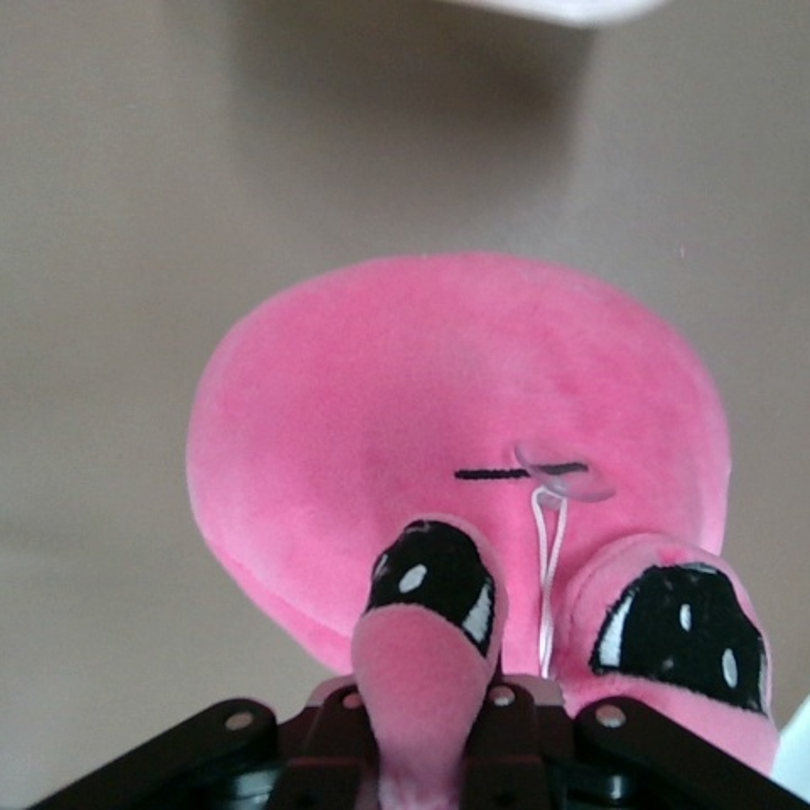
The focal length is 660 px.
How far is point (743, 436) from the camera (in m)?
0.562
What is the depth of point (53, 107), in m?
0.401
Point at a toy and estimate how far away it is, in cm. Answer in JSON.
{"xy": [458, 459], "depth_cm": 20.9}
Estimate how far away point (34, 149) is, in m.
0.415
